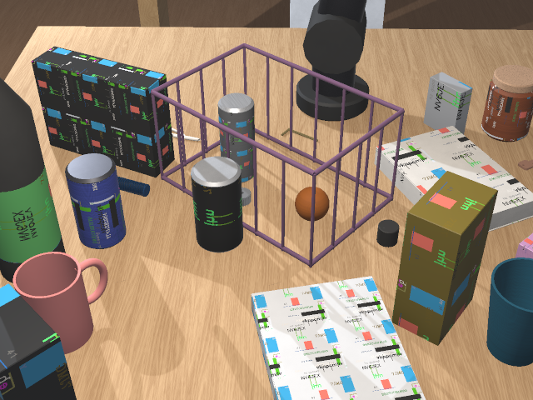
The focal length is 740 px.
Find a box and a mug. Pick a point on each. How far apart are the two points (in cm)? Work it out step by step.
Box: pixel (442, 255), depth ≈ 81.4 cm
Mug: pixel (65, 303), depth ≈ 84.4 cm
Difference in the image plane ≈ 42.6 cm
Depth difference = 84.4 − 81.4 = 3.0 cm
Straight-line distance = √(difference in the image plane² + depth difference²) = √(42.6² + 3.0²) = 42.7 cm
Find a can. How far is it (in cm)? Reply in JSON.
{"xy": [241, 122], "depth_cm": 107.7}
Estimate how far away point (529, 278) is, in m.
0.871
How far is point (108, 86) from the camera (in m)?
1.092
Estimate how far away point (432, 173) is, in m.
1.110
